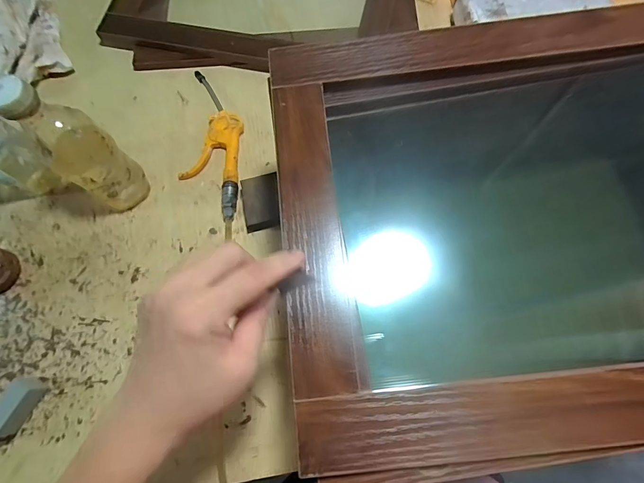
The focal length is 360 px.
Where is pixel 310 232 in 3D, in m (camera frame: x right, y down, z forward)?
(-0.009, -0.007, 0.277)

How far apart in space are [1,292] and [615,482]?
166.2cm

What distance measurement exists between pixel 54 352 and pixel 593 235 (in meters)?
0.726

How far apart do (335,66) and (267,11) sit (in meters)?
0.403

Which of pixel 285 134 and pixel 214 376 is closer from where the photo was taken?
pixel 214 376

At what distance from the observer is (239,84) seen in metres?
0.587

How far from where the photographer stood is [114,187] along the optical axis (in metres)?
0.472

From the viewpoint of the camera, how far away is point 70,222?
1.730 feet

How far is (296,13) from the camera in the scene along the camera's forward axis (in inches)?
24.57

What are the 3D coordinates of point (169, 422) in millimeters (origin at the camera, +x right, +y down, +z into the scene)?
(-83, 98, 195)

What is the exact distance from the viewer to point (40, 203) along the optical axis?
0.536 m

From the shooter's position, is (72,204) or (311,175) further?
(72,204)

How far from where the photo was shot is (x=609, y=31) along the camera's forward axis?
32.3 centimetres

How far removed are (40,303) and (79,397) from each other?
14.2cm

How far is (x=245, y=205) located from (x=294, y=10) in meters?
0.377

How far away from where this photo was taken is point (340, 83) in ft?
1.066

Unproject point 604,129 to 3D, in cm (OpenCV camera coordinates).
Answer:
(34.9, -13.9, 44.4)

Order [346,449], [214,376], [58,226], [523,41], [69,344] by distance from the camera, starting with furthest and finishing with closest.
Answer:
[58,226] → [69,344] → [523,41] → [346,449] → [214,376]

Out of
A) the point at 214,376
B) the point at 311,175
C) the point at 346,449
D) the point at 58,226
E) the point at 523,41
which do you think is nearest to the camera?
the point at 214,376

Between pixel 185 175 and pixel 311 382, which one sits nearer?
pixel 311 382

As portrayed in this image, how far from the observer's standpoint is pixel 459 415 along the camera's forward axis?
0.235m

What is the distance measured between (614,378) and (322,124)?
0.280 metres

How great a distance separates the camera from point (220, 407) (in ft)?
0.683
